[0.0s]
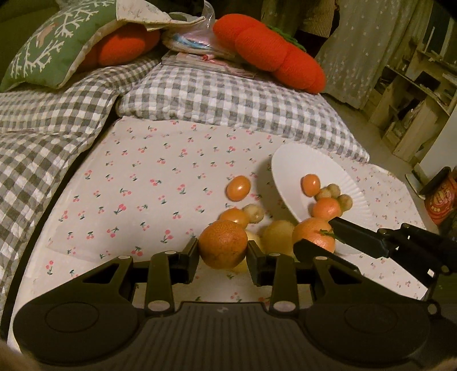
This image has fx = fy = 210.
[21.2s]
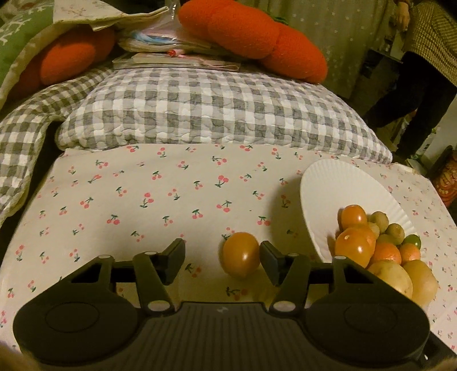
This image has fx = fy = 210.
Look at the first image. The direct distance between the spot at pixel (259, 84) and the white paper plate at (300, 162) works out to 248 millimetres.
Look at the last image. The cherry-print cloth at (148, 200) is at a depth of 213 millimetres.
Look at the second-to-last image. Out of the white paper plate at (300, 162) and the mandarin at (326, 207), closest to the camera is the mandarin.
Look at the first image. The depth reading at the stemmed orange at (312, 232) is 148 millimetres.
